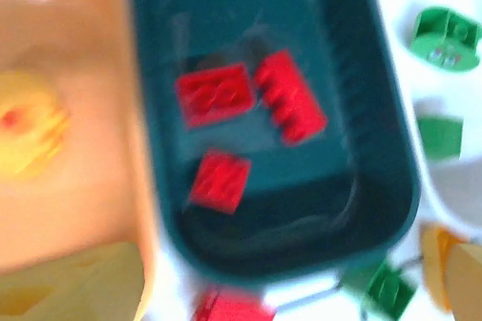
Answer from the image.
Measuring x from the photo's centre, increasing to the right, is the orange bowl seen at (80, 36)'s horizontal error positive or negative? negative
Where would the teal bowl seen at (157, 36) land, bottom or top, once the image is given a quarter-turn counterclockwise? bottom
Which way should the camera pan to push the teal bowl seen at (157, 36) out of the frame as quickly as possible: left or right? right
